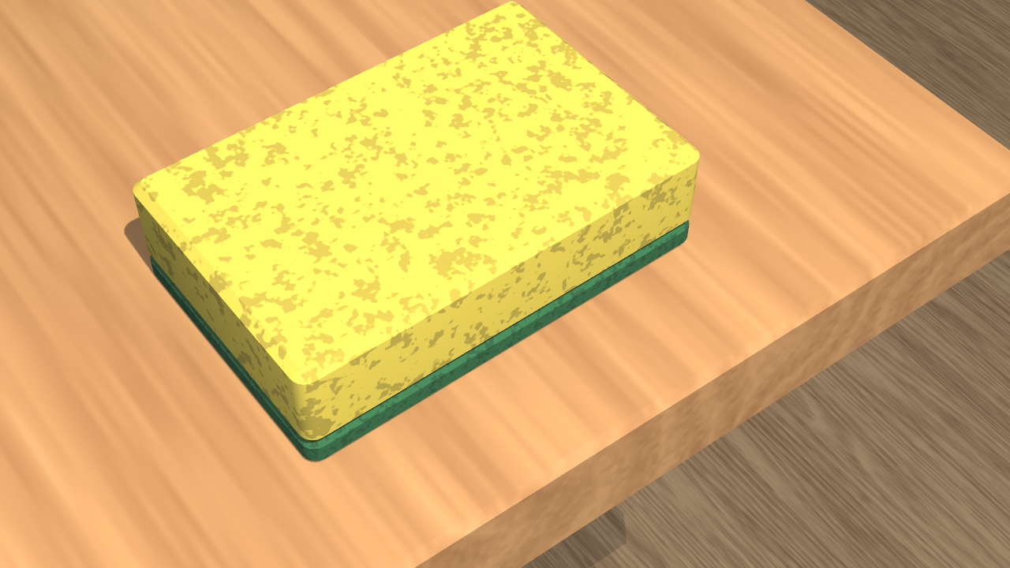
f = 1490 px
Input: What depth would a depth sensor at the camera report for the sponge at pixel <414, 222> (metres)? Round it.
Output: 0.29
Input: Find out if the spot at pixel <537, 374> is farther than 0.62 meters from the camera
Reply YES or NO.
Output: NO
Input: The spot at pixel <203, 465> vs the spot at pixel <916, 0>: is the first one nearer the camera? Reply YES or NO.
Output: YES
